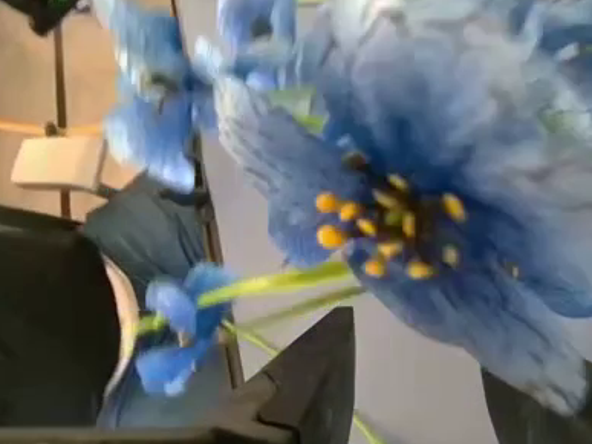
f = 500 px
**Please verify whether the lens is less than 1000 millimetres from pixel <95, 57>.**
no

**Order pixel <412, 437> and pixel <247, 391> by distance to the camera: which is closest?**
pixel <247, 391>

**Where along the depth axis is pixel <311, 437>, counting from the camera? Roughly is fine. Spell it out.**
sixty-two millimetres

